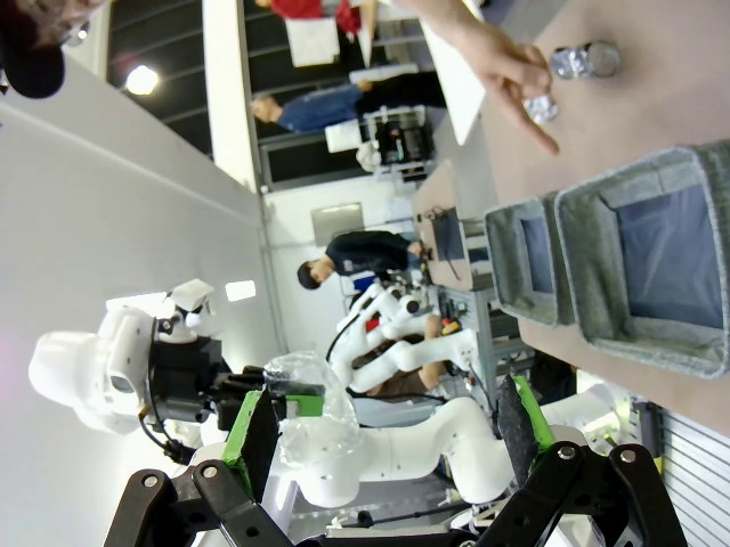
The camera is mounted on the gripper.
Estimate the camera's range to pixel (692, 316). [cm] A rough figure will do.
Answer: About 38 cm from the camera.
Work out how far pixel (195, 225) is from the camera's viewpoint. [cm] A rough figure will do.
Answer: Estimated at 360 cm.
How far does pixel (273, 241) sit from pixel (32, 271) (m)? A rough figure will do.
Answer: Just about 4.58 m.
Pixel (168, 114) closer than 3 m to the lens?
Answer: nope
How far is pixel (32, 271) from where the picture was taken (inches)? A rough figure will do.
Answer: That's 58 in.
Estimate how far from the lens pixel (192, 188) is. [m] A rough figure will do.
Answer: Its depth is about 3.57 m.
